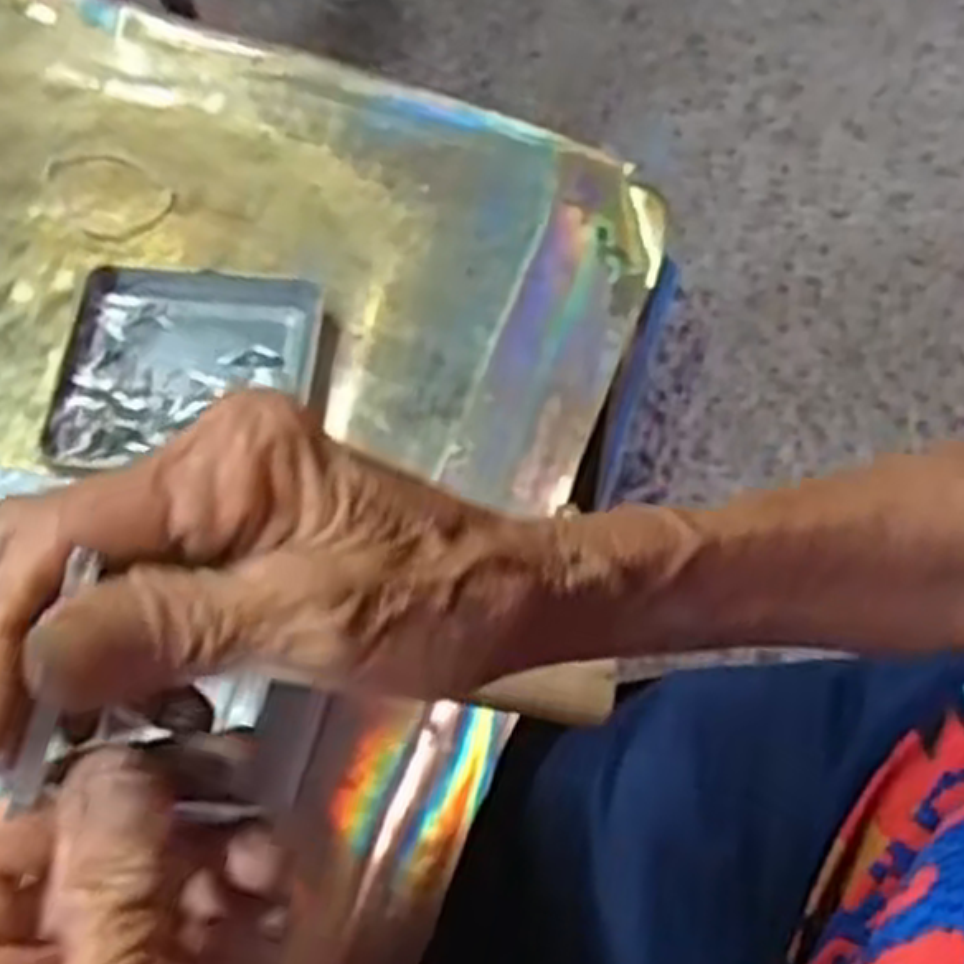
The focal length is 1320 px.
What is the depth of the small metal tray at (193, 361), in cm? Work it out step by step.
Edge pixels: (58, 370), (316, 370)
Physical size ≈ 10.2 cm
Apparent size = 316 − 58 = 258 px
Distance = focal length × physical size ÷ apparent size = 1320 × 10.2 ÷ 258 = 52.2 cm
